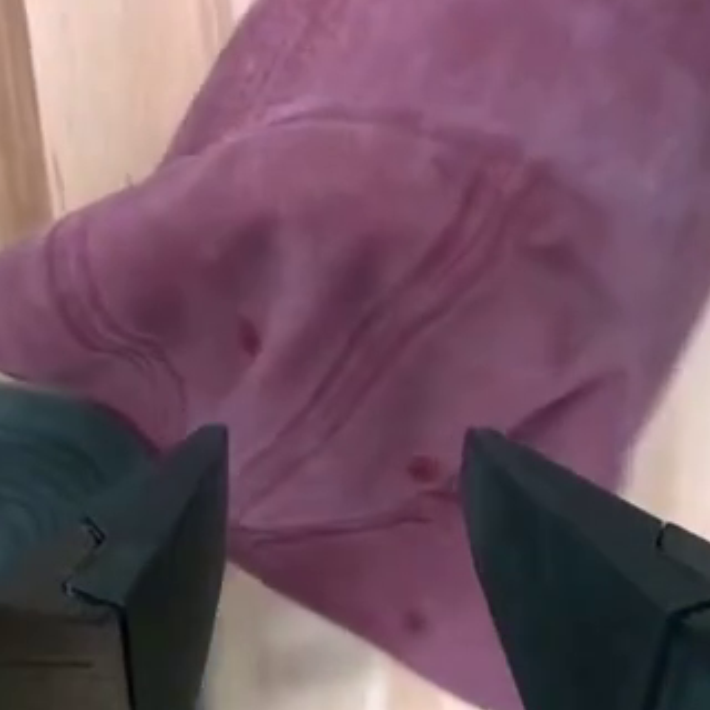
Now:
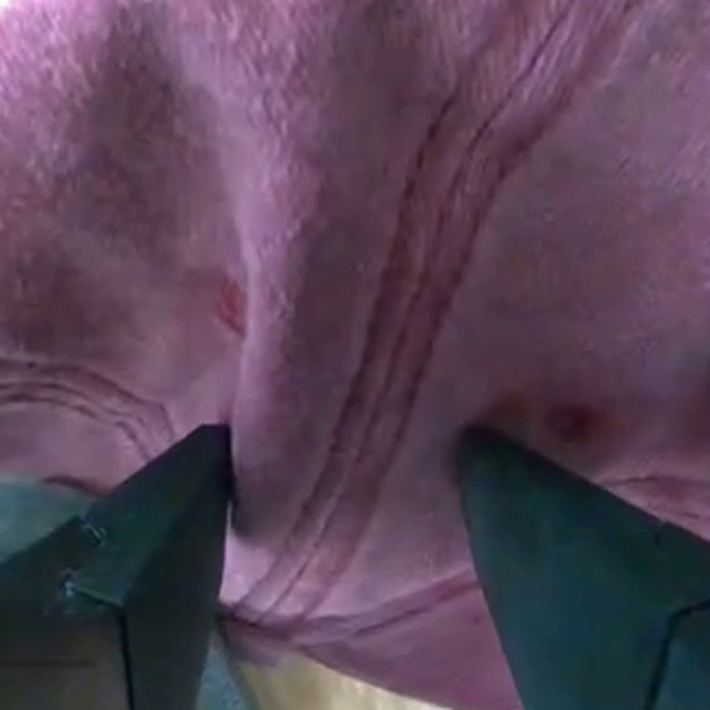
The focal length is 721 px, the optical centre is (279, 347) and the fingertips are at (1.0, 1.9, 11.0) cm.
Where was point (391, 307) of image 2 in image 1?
[339, 384]
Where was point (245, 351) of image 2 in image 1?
[250, 371]
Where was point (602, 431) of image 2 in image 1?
[436, 476]
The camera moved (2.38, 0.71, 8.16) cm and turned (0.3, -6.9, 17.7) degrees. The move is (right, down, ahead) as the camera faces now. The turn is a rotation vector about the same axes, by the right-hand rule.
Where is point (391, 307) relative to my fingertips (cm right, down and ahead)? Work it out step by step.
Match in image 1: (339, 384)
Lens distortion: small
With the camera's turn undone = (339, 384) rotated by (-0.3, 6.9, -17.7) degrees = (436, 355)
Shift in y = 355 − 307 = 48 px
Pixels from centre = 355 − 347 = 8 px
Depth = (focal length × move down − pixels from centre × move ahead) ÷ shift = (721 × 0.71 − 8 × 8.16) ÷ 48 = (511.91 − 65.28) ÷ 48 = 446.63 ÷ 48 = 9.3 cm
Right of the camera = (x − centre x) × depth ÷ focal length = (391 − 279) × 9.3 ÷ 721 = 1.4 cm
Down from the camera = (y − centre y) × depth ÷ focal length = (307 − 347) × 9.3 ÷ 721 = -0.5 cm
Offset = (right, down, depth) − fingertips = (1.4, -0.5, 9.3) − (1.0, 1.9, 11.0) = (0.4, -2.4, -1.7) cm
Is that point where the fingertips would close? no
